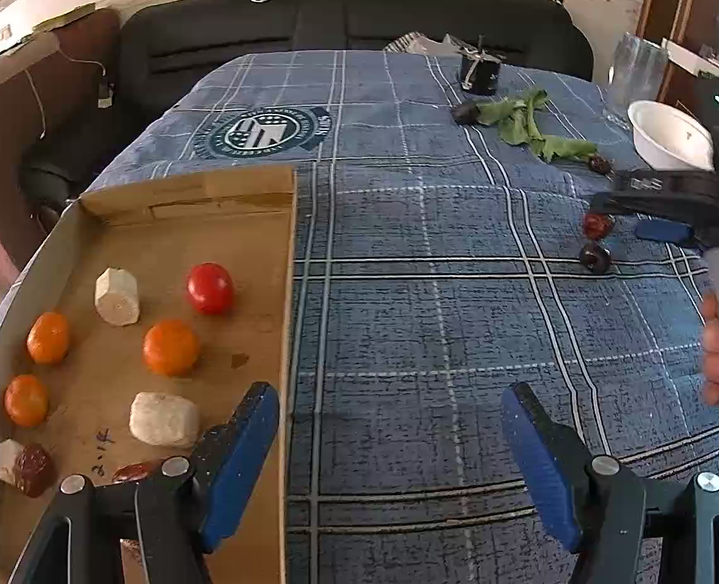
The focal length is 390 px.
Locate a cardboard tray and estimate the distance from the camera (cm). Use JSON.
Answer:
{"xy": [261, 215], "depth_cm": 28.9}

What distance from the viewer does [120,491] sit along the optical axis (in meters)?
0.070

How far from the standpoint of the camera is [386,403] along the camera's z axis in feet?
0.637

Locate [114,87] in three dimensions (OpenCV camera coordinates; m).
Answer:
(-1.025, -0.820, 1.180)

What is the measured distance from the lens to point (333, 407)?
0.632 ft

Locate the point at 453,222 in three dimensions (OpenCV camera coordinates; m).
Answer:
(0.072, -0.054, 0.286)

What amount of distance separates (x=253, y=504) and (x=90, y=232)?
266 millimetres

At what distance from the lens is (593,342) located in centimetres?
21.4

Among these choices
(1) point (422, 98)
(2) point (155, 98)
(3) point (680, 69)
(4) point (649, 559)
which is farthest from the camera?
(2) point (155, 98)

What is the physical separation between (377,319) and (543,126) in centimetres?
36.4

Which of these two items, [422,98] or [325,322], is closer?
[325,322]

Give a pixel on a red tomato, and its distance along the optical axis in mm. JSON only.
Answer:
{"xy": [209, 288], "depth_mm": 212}

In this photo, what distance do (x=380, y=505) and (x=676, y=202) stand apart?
0.225 m

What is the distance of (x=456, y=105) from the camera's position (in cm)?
40.8

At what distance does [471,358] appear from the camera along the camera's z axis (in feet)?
0.691

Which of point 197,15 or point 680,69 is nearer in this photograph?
point 680,69

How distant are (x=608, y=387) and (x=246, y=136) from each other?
0.404 m

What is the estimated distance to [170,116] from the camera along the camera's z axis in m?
0.419

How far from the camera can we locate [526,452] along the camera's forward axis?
0.089 meters
